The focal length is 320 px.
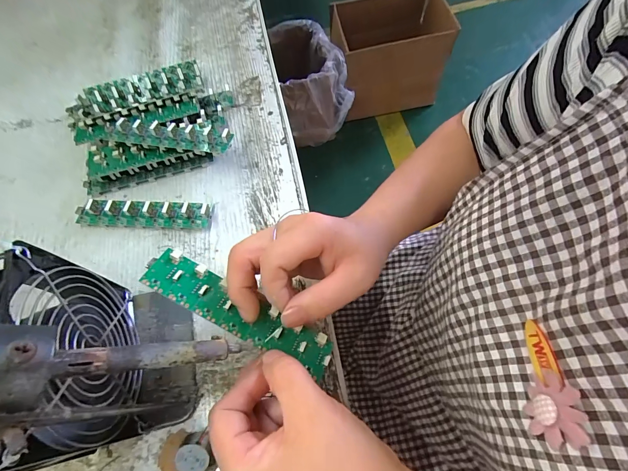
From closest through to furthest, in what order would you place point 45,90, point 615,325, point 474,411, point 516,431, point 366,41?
point 615,325
point 516,431
point 474,411
point 45,90
point 366,41

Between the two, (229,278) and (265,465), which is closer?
(265,465)

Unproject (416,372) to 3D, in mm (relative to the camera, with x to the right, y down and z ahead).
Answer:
(115, 155, 360)

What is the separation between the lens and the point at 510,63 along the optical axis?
1402 mm

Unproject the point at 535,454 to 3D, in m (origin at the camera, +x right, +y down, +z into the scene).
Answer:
(0.124, 0.123, 0.179)

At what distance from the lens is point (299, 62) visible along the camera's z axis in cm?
110.5

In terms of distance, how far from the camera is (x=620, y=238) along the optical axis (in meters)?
0.154

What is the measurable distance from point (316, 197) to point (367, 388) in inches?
30.30

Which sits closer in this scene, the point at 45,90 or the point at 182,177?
the point at 182,177

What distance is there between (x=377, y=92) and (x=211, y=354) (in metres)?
1.168

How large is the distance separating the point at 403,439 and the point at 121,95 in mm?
553

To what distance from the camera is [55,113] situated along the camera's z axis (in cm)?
39.6

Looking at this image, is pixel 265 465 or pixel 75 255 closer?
pixel 265 465

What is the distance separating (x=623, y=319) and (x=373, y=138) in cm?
114.4

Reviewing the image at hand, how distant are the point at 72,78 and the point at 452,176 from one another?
491mm

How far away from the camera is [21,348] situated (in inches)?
4.40

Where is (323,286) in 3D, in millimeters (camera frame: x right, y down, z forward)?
(6, 33, 208)

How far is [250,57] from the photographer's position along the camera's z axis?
0.424m

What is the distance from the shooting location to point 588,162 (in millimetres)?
179

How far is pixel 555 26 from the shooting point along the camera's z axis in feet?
4.641

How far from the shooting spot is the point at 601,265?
16.0cm

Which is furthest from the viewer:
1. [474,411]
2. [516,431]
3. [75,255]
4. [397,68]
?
[397,68]

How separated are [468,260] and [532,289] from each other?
0.044 metres
